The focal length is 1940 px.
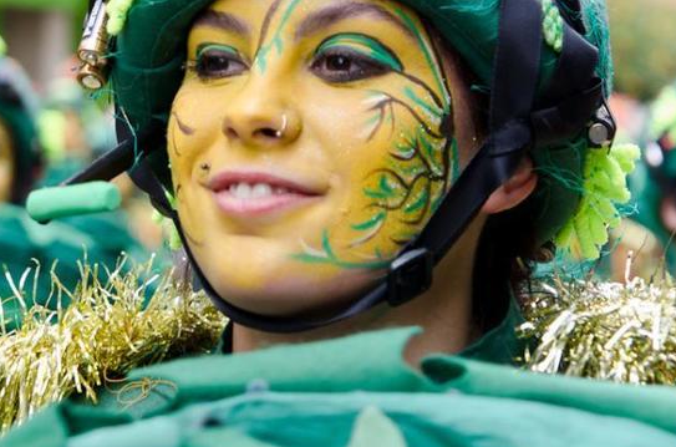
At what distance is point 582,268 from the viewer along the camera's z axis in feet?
10.3

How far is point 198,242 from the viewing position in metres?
2.69

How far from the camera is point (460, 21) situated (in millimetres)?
2658

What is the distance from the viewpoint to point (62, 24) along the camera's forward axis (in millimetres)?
24138

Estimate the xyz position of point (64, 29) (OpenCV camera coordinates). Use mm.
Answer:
(-3428, -2431, 24217)

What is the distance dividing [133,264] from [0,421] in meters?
0.48

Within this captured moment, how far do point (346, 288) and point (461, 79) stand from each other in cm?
35

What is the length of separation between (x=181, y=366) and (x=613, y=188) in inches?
43.4

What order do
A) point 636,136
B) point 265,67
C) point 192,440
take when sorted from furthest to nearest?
point 636,136, point 265,67, point 192,440

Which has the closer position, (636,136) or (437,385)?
(437,385)

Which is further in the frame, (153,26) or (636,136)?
(636,136)

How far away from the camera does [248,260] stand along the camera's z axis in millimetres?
2603

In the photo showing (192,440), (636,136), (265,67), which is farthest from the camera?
(636,136)

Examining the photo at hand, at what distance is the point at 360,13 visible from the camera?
2.64m

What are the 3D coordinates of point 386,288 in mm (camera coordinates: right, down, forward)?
(66, 88, 2643)

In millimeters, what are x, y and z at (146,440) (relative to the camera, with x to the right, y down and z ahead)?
(-190, 215, 1925)

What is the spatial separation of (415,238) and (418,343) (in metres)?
0.20

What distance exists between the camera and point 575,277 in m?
3.11

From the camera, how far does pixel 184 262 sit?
3.19 metres

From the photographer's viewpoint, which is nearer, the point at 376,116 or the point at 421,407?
the point at 421,407

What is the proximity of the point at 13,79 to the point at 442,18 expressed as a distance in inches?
189

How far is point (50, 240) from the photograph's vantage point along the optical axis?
6.37 meters

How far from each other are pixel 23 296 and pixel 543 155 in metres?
0.84
